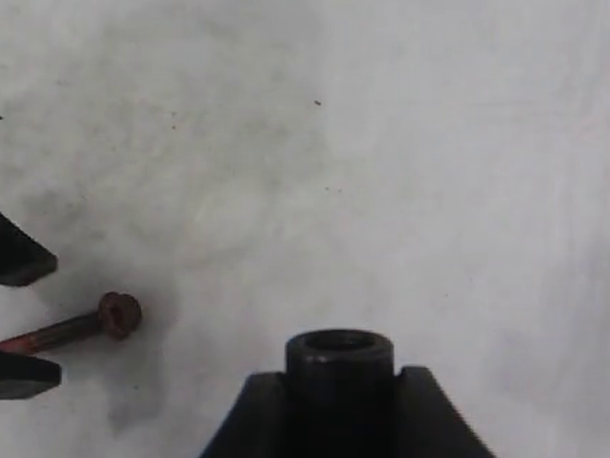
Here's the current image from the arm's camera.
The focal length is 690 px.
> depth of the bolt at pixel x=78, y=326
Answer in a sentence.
Its depth is about 30.2 cm.
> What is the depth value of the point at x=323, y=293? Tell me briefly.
Approximately 29.5 cm.
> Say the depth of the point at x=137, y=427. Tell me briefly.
29.4 cm.
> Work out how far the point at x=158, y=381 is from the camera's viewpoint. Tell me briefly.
Roughly 29.9 cm.
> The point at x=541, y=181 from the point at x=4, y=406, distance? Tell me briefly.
Approximately 25.1 cm.
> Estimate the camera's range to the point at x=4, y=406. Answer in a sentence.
It's about 31.1 cm away.
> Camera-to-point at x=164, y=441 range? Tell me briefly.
Close to 29.0 cm.
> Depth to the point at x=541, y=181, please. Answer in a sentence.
I'd estimate 29.0 cm.
